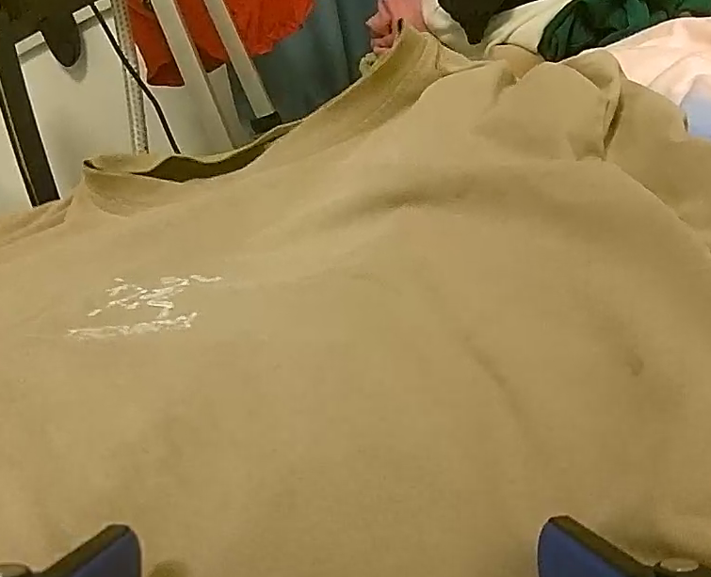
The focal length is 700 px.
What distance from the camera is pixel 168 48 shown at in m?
0.982

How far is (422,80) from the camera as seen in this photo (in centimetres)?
37.7

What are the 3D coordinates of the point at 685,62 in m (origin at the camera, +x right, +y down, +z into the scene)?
(0.192, -0.137, 0.365)

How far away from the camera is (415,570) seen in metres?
0.142

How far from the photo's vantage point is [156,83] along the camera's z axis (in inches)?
40.68

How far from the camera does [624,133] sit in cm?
28.4

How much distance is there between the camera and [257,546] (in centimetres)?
15.5

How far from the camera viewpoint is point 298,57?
4.442 ft

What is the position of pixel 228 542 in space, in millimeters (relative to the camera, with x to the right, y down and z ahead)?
(-30, 60, 156)

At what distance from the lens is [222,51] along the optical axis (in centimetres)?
104.8

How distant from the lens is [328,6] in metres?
1.324
